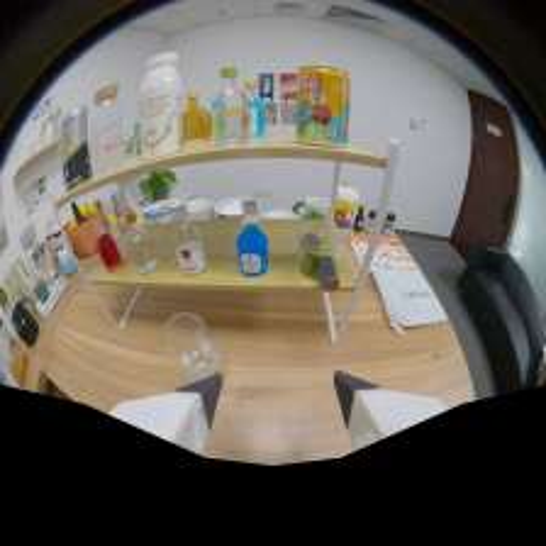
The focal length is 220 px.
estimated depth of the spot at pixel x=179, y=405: 3 in
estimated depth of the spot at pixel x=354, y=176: 73 in
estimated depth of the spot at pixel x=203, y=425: 3 in
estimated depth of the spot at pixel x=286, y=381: 13 in
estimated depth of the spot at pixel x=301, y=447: 9 in
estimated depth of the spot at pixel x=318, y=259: 10 in
